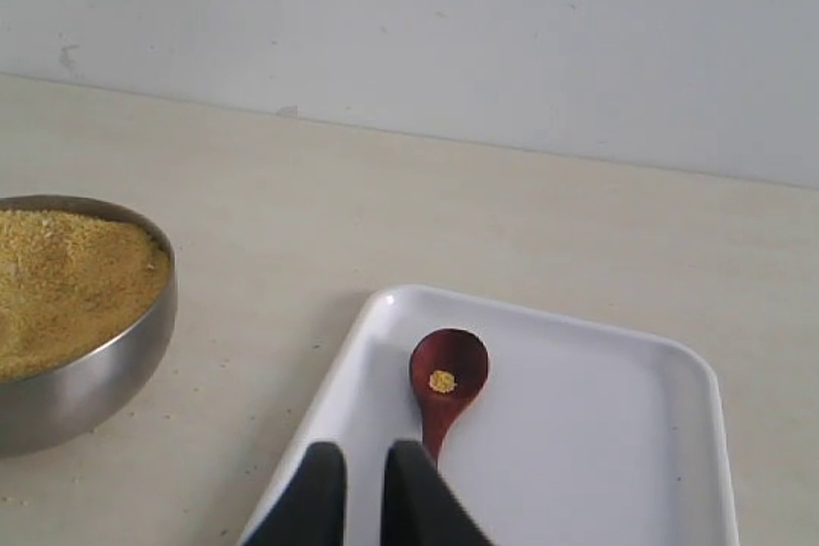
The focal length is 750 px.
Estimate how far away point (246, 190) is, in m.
0.57
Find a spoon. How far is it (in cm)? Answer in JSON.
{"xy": [449, 361], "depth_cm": 40.4}
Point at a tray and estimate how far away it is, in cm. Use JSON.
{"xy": [584, 460], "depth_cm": 36.6}
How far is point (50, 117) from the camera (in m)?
0.65
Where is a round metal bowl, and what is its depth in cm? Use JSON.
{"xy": [37, 411], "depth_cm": 29.2}
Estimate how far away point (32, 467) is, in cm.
34.0
